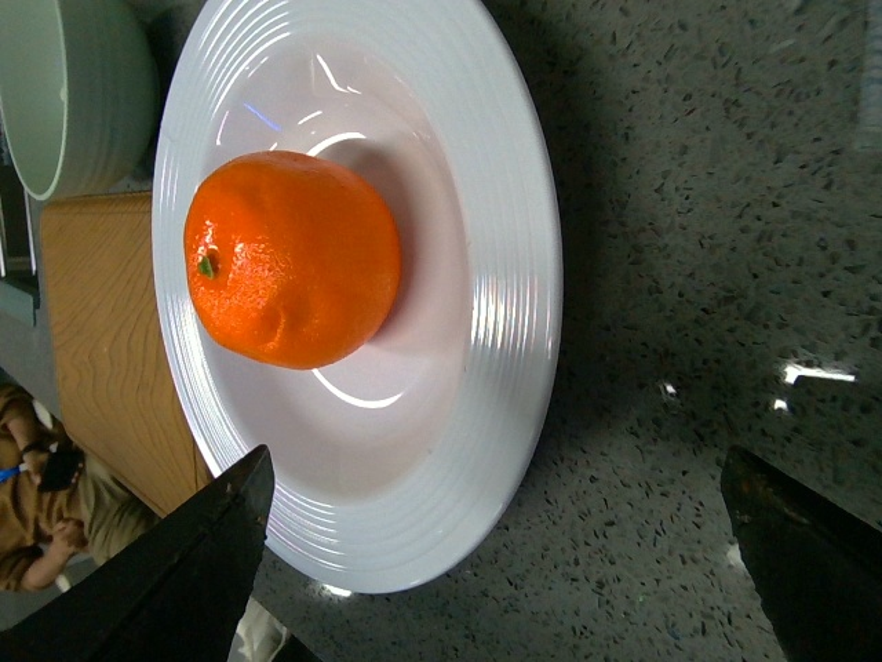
**Question:** If we only count the gripper's forward direction, how far is the plate at (403,444) from the fingertips? (Unit: cm) A rough figure will do. Digits only.
**Answer:** 7

**Question:** Where do I need to move, side to side and up and down, to be pointing at the orange at (292,248)? (Unit: cm) A rough figure will do.
**Answer:** 5 to the left / 1 up

**Question:** Lateral shift needed to align the end effector with the plate at (403,444)? (Unit: cm) A rough figure will do.
**Answer:** 2 to the left

**Question:** How far does the hand need to go straight ahead to be even with the orange at (292,248)? (Unit: cm) A rough figure will do. Digits only.
**Answer:** 7

